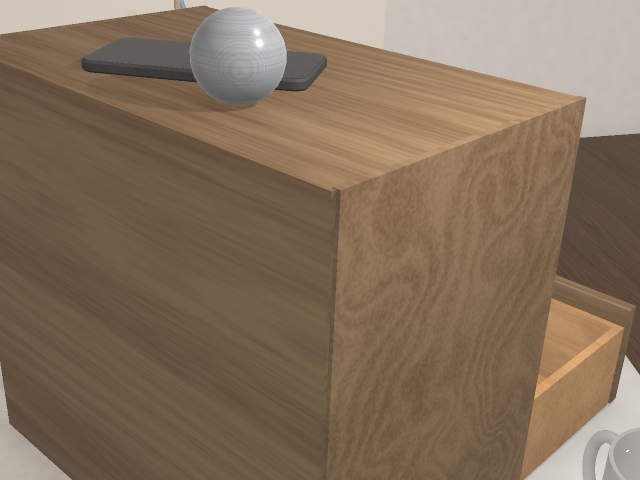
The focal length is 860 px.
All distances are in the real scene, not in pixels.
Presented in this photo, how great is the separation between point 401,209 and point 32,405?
0.439 m

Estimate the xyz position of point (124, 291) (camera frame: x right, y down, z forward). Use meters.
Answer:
(-0.129, 0.034, 0.566)

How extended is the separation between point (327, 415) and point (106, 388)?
0.761ft

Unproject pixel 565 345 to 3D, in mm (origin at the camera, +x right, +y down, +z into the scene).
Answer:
(241, 104, 841)

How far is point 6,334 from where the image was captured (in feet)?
2.391

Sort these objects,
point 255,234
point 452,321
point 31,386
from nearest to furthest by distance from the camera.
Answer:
1. point 255,234
2. point 452,321
3. point 31,386

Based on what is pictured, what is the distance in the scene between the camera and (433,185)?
18.08 inches

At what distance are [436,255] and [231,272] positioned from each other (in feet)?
0.380

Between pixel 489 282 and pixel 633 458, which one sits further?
pixel 633 458

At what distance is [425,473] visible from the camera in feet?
1.859

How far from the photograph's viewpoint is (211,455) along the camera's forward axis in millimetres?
550

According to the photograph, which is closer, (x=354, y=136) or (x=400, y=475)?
(x=354, y=136)

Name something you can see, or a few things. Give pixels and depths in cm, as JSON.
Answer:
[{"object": "ball", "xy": [238, 56], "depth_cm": 48.2}]

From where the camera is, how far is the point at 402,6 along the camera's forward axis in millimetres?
3437

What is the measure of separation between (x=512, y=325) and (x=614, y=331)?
0.246 metres

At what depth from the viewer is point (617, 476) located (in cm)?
59.2

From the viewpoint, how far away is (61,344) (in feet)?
2.159

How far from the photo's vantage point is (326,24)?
158.7 cm
